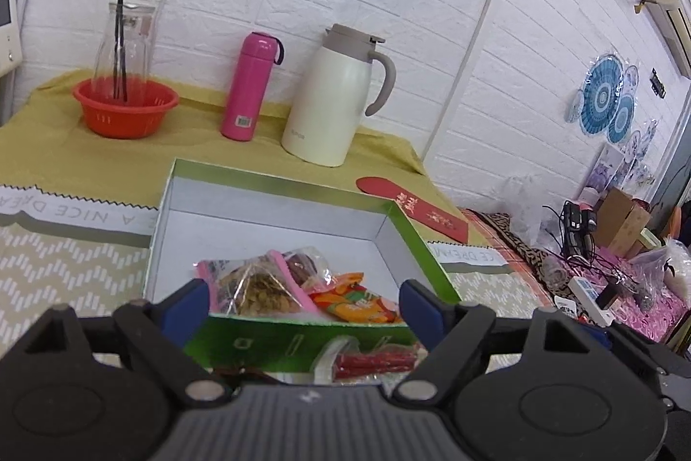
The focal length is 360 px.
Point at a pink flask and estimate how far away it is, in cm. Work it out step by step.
Pixel: (259, 47)
Endpoints: (232, 81), (265, 92)
Span in pixels = sqrt((265 - 232)**2 + (92 - 81)**2) = 35 px
Physical span ~ 6.2 cm
Distance from the camera = focal length * physical span / span in pixels = 360 * 6.2 / 35 = 63.8 cm
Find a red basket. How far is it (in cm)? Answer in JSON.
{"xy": [116, 122], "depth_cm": 48.5}
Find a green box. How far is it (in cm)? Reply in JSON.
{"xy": [216, 212], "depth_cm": 41.8}
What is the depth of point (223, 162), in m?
0.565
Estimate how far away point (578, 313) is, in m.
0.650
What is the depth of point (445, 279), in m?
0.348
